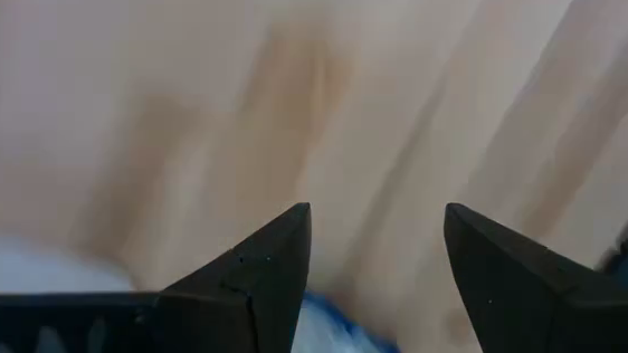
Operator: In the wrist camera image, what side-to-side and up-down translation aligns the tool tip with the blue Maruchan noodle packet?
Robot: 0.02 meters to the left and 0.10 meters down
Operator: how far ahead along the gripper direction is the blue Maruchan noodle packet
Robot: 0.05 meters
